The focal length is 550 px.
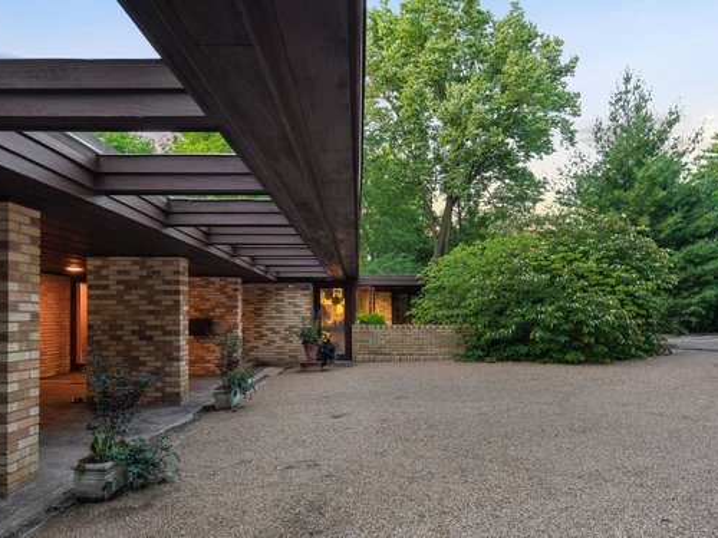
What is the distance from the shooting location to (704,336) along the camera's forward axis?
2145cm

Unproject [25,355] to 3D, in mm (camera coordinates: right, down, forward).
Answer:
(-2749, 710, 4546)

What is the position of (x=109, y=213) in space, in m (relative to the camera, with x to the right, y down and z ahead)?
(-2.24, -0.50, 4.96)

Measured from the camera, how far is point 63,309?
1335 cm

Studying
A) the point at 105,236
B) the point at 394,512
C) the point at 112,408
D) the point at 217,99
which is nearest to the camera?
the point at 217,99

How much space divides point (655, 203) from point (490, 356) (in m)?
12.3

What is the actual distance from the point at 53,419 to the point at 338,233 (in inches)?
182

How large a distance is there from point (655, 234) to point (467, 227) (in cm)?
799

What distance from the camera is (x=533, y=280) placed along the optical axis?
1379 cm

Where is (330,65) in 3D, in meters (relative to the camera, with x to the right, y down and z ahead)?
(-0.09, -0.67, 1.81)

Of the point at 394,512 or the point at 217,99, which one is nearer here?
the point at 217,99

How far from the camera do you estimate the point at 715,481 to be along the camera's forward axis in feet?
14.2

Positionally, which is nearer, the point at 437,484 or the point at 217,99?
the point at 217,99

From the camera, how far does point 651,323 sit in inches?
581

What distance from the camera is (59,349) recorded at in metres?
13.1

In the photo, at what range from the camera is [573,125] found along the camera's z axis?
2421cm

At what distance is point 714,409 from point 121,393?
736 centimetres

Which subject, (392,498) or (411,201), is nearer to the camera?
(392,498)

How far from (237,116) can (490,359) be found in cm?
1279

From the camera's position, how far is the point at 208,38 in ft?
5.46

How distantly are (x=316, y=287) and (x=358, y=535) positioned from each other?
1349 centimetres

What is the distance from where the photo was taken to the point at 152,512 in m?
3.86

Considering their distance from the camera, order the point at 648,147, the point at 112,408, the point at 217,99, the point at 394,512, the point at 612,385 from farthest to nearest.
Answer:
the point at 648,147 → the point at 612,385 → the point at 112,408 → the point at 394,512 → the point at 217,99
